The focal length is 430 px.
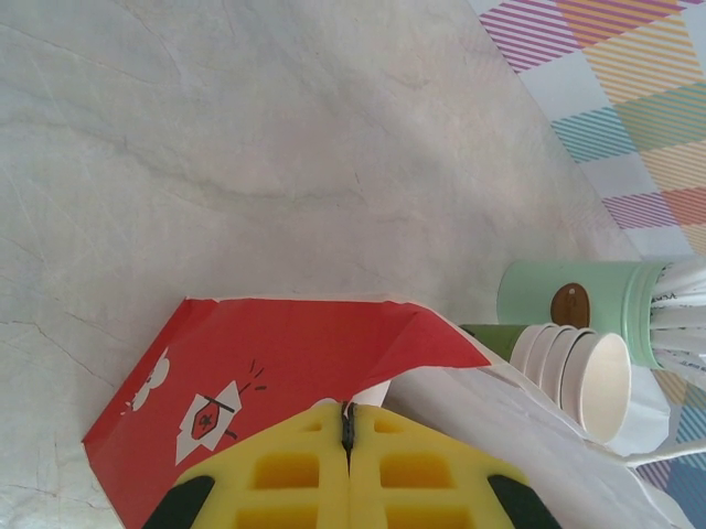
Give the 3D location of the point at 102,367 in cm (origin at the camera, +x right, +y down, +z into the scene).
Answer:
(-15.3, 6.4, 26.8)

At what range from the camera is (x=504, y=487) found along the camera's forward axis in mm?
61

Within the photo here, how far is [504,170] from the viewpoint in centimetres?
51.2

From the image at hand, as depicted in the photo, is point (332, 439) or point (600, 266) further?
point (600, 266)

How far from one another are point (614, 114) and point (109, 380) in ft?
1.927

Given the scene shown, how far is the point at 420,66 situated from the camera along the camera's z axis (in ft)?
1.402

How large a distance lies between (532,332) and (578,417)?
0.077 m

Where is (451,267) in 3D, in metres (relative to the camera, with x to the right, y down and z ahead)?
(0.111, 0.001, 0.459)

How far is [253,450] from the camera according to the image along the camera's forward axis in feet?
0.233

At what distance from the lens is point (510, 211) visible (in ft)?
1.706

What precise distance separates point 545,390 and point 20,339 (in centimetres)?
35.4

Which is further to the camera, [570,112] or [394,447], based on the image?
[570,112]

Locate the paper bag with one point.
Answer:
(276,364)

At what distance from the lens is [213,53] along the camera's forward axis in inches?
12.05

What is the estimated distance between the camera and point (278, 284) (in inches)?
13.38

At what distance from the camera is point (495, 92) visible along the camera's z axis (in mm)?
499

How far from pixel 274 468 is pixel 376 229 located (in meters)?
0.335
